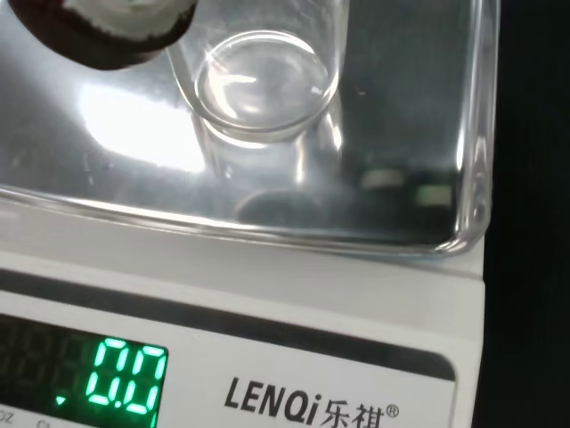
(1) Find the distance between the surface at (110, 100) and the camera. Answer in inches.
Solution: 6.8
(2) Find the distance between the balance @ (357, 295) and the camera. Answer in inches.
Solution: 5.9
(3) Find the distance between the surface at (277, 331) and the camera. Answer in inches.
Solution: 5.9
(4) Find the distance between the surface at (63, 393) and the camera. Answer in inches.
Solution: 6.2
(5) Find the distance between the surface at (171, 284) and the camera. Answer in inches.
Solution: 6.1
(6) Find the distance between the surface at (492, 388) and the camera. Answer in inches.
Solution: 7.8
